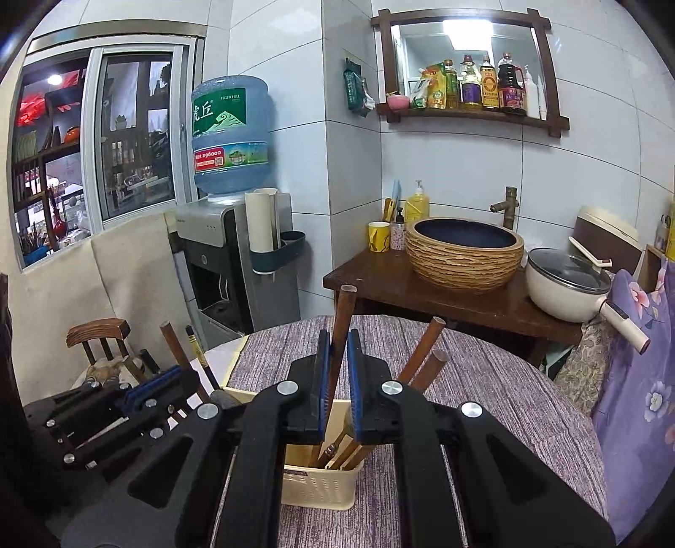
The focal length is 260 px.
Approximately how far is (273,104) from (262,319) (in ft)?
2.435

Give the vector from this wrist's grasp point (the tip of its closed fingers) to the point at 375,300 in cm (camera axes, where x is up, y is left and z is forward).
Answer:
(-4.3, -10.3, 59.3)

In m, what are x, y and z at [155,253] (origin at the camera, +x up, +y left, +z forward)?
(0.067, 0.649, 0.754)

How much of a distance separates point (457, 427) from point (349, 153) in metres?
0.868

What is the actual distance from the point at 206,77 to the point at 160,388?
3.689ft

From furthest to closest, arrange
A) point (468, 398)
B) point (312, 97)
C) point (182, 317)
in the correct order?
1. point (182, 317)
2. point (312, 97)
3. point (468, 398)

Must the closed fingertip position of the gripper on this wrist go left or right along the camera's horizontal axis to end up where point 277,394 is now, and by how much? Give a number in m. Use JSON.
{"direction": "left", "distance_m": 0.021}

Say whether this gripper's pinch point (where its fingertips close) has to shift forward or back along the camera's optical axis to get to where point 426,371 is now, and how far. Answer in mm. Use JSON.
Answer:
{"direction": "back", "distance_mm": 19}

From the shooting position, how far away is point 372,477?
24.7 centimetres

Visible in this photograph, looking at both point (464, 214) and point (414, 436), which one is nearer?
point (414, 436)

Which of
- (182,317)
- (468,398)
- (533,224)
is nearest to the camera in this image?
(468,398)

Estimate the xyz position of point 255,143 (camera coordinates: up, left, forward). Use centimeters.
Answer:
(38.6, 25.0, 68.1)

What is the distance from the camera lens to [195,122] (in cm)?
60.5

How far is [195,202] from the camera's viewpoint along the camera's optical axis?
801mm

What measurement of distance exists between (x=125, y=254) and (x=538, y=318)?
1243 mm

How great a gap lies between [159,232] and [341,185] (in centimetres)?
66.4

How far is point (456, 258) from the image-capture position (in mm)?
593

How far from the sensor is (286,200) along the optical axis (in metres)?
0.836

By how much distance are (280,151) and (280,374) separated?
0.697m

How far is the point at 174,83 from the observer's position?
0.634 meters

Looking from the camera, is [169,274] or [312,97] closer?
[312,97]

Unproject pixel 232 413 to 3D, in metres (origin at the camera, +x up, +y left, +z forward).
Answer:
(-0.046, 0.035, 0.071)

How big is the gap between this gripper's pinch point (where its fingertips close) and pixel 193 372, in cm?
10.0

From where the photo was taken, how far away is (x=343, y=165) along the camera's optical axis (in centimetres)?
79.4

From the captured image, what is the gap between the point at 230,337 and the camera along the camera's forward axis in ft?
2.736

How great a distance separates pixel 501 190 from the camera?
2.642ft

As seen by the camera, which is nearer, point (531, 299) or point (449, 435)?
point (449, 435)
